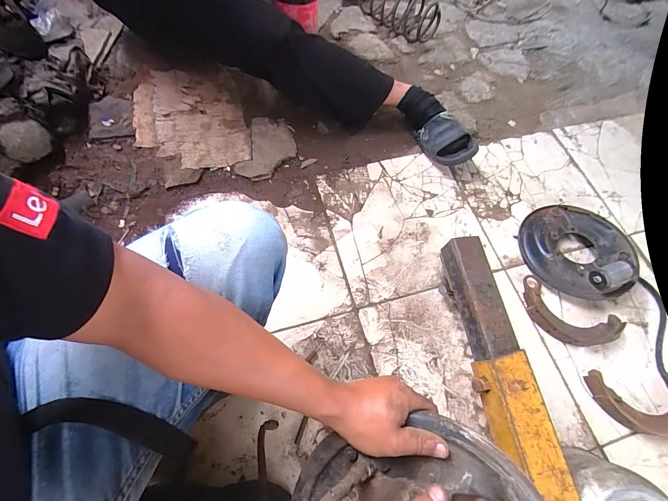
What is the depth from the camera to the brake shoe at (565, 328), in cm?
71.0
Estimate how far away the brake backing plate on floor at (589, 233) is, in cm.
75.5
